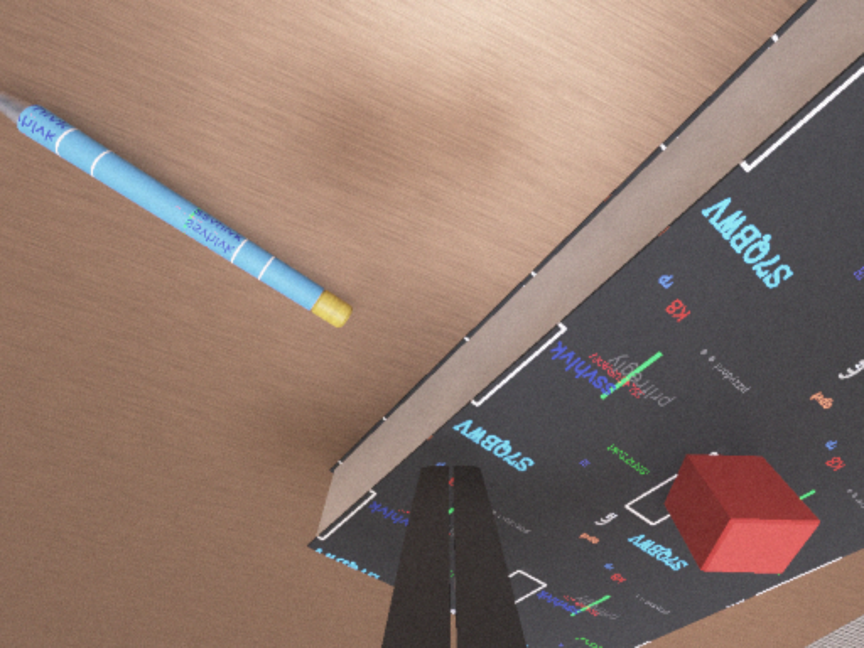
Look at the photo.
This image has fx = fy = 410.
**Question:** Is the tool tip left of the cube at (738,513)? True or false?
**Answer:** true

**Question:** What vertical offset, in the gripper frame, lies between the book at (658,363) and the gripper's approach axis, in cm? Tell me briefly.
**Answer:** Should be 2.7 cm up.

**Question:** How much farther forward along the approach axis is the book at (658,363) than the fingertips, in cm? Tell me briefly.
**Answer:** 1.5 cm ahead.

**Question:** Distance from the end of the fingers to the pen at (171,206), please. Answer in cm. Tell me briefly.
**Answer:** It's 10.9 cm.

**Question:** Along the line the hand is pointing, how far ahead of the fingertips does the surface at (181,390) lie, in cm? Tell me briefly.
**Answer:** Looks like 4.8 cm.

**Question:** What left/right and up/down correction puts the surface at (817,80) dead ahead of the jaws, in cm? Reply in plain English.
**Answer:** 7.2 cm to the right and 9.1 cm up in the end effector's frame.

